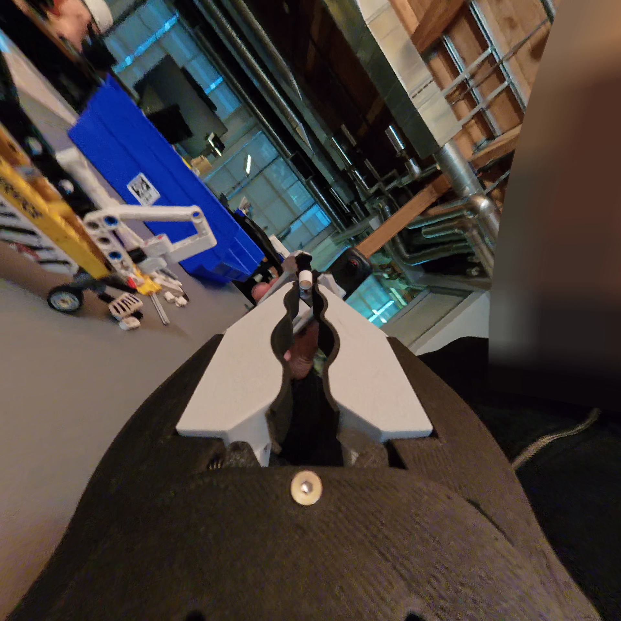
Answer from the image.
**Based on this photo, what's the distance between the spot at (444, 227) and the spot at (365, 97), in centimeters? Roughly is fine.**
213

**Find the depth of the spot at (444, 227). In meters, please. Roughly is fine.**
2.83

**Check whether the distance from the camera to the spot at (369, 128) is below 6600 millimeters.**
yes

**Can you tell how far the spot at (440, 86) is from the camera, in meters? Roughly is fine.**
2.70

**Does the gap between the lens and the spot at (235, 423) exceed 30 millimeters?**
yes

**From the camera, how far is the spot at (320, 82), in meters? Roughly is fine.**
3.98

